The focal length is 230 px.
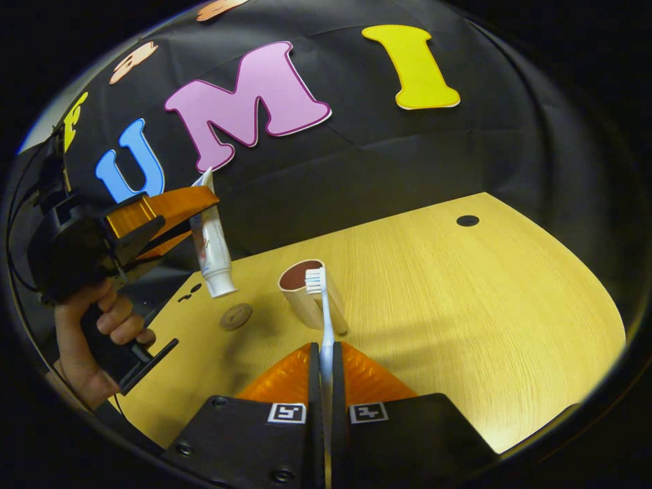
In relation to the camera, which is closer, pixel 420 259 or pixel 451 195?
pixel 420 259

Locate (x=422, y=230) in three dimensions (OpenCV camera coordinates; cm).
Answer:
(21.3, -3.6, 44.7)

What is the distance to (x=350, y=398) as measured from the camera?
72 mm

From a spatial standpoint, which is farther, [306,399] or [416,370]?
[416,370]

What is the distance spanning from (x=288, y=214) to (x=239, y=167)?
7.50 inches

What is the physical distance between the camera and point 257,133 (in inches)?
16.35

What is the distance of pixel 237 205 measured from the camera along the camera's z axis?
1.767ft

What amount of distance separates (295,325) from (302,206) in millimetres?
338

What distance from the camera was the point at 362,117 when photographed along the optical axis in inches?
15.65

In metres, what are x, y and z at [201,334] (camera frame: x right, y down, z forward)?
(-0.272, 0.221, 0.385)

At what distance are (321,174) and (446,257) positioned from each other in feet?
1.117

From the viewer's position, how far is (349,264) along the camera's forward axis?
0.440 m

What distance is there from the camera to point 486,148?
394 mm

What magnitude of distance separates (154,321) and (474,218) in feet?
3.184

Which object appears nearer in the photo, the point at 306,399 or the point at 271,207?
the point at 306,399

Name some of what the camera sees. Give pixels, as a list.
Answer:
- toothbrush [324, 319]

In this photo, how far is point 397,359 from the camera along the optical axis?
215 mm

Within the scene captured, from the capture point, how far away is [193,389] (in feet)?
0.792
